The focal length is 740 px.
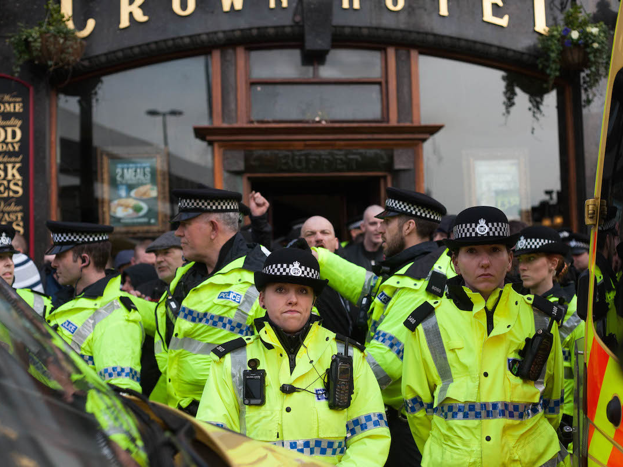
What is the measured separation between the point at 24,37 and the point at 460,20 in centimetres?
483

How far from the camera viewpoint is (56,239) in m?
4.74

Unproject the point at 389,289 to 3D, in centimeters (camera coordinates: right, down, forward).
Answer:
(42, 30, 399)

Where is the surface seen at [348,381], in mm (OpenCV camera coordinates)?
(152, 613, 3058)

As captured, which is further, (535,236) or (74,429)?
(535,236)

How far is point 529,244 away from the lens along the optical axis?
4.86m

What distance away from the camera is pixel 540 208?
8.72 meters

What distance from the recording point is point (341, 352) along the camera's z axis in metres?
3.19

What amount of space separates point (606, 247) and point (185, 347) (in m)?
2.27

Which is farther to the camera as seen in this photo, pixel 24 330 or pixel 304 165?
pixel 304 165

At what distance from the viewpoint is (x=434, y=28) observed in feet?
27.9

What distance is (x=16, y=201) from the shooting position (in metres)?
8.29

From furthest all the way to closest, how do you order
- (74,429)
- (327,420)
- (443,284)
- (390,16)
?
(390,16)
(443,284)
(327,420)
(74,429)

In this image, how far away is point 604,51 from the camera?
26.7 ft

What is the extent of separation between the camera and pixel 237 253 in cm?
426

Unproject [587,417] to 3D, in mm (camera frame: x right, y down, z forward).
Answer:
(999, 666, 2664)

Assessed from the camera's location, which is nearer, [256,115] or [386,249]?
[386,249]

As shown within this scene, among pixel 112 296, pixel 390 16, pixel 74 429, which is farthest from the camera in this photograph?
pixel 390 16

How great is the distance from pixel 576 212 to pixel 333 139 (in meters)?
2.97

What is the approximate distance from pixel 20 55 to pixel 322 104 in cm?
332

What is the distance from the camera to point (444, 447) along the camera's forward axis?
3.11 metres

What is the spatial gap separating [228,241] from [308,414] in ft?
5.02

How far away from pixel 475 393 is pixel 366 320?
50.9 inches
